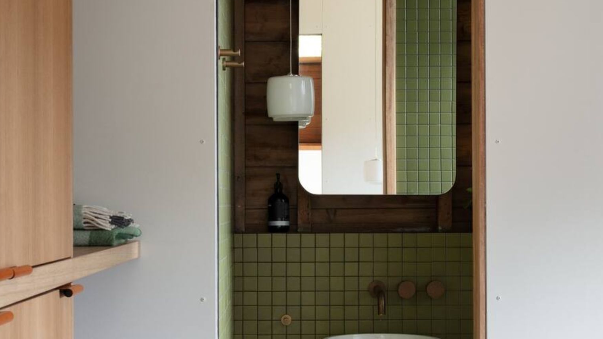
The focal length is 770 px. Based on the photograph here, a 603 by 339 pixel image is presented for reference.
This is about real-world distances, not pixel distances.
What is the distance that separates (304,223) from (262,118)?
1.35 feet

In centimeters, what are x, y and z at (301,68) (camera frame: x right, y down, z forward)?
(0, -36, 277)

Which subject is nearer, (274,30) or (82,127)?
(82,127)

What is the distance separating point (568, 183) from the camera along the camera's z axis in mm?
2214

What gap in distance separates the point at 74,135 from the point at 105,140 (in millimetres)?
88

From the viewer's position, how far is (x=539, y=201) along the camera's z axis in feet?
7.24

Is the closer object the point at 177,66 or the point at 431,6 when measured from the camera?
the point at 177,66

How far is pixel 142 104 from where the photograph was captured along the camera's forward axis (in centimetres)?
217

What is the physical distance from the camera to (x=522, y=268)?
86.3 inches

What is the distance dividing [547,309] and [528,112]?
0.57m

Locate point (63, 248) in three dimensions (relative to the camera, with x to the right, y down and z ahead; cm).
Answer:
(-46, 15, 148)

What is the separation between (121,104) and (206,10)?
36 centimetres

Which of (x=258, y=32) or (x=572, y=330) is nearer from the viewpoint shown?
(x=572, y=330)

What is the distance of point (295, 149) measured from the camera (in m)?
2.79

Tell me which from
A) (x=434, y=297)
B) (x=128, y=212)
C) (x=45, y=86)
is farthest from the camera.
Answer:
(x=434, y=297)

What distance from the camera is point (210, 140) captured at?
84.7 inches

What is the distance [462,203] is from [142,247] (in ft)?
3.96

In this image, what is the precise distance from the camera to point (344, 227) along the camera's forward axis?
281 centimetres

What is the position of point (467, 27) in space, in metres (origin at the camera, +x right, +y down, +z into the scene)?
(0.61, -0.52, 2.80)

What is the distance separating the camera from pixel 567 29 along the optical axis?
7.29 feet

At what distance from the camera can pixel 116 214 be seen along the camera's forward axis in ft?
6.53

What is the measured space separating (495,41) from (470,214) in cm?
79

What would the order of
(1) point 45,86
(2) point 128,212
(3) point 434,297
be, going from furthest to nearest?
(3) point 434,297 > (2) point 128,212 > (1) point 45,86
